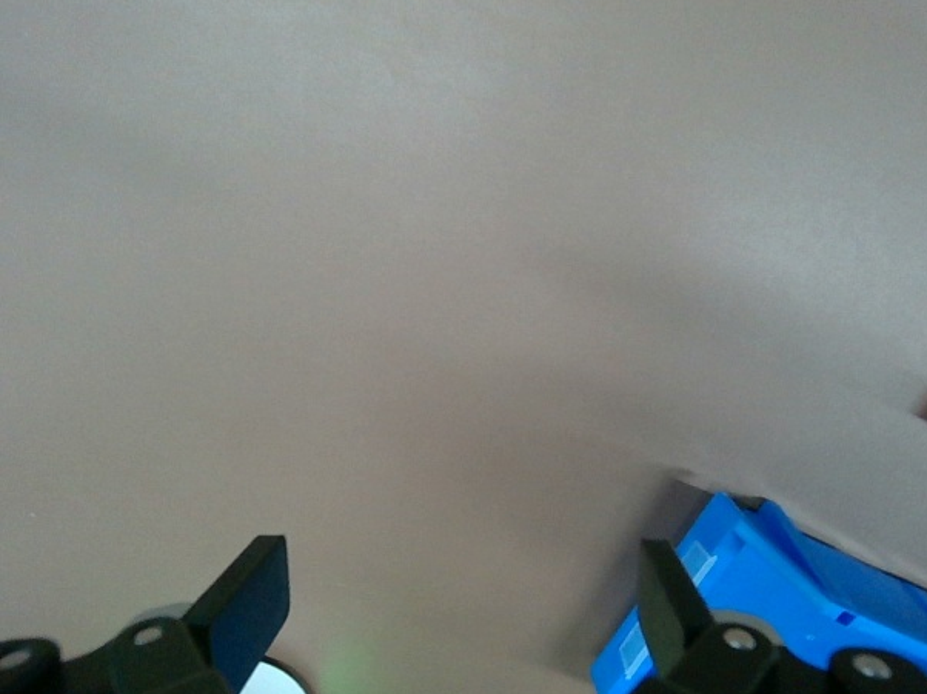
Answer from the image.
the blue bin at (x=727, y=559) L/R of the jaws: Right
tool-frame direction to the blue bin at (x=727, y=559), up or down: Down
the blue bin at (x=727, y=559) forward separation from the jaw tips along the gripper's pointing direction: 35.4 centimeters
